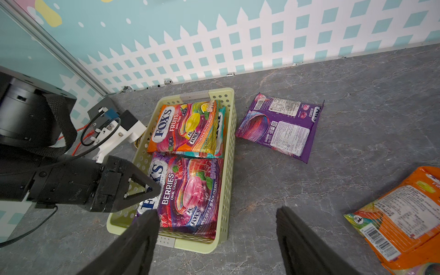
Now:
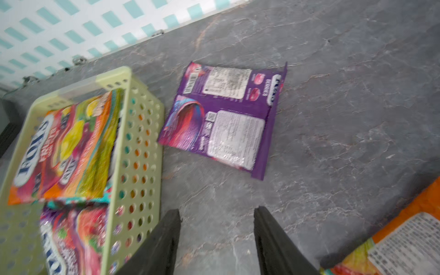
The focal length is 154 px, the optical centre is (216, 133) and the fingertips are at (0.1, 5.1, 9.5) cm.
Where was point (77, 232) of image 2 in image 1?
[188, 168]
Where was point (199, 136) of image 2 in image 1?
[265, 134]
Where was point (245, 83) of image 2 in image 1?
[297, 108]
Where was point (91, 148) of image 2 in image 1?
[208, 128]
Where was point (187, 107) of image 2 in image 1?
[257, 117]
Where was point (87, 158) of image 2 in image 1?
[206, 133]
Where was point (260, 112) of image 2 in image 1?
[307, 124]
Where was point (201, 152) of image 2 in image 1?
[265, 143]
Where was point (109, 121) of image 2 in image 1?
[215, 116]
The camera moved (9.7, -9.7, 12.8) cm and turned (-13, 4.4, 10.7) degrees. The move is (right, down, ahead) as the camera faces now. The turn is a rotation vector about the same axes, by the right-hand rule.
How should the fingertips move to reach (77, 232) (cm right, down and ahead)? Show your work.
Same point in image 1: (188, 168)
Lens distortion: small
Without the rotation = (188, 168) rotated by (13, -4.4, -10.7) degrees = (180, 139)
Disparity in x = 180 − 77 = 103 px
Pixels from centre = 180 − 216 = -36 px
Depth = (focal length × move right − pixels from centre × move ahead) ÷ disparity = (154 × 9.7 − (-36) × 12.8) ÷ 103 = (1493.8 − (-460.8)) ÷ 103 = 1954.6 ÷ 103 = 19.0 cm
Right of the camera ≈ -17.2 cm
Down from the camera ≈ 11.4 cm
Offset = (right, down, depth) − fingertips = (-17.2, 11.4, 19.0) − (0.1, 5.1, 9.5) = (-17.3, 6.3, 9.5) cm
Between the fingers? no
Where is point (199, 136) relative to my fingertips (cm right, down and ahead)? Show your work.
Same point in image 1: (265, 134)
Lens distortion: small
Without the rotation = (265, 134) rotated by (13, -4.4, -10.7) degrees = (250, 91)
Disparity in x = 250 − 199 = 51 px
Pixels from centre = 250 − 216 = 34 px
Depth = (focal length × move right − pixels from centre × move ahead) ÷ disparity = (154 × 9.7 − 34 × 12.8) ÷ 51 = (1493.8 − 435.2) ÷ 51 = 1058.6 ÷ 51 = 20.8 cm
Right of the camera = (x − centre x) × depth ÷ focal length = (199 − 216) × 20.8 ÷ 154 = -2.3 cm
Down from the camera = (y − centre y) × depth ÷ focal length = (136 − 133) × 20.8 ÷ 154 = 0.4 cm
Offset = (right, down, depth) − fingertips = (-2.3, 0.4, 20.8) − (0.1, 5.1, 9.5) = (-2.4, -4.7, 11.3) cm
Between the fingers? no
